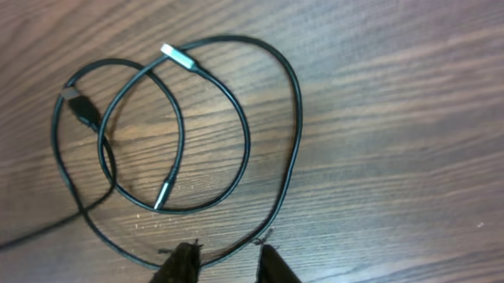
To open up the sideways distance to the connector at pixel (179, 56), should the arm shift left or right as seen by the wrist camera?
Right.

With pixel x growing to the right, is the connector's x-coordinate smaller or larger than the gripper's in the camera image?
Smaller.

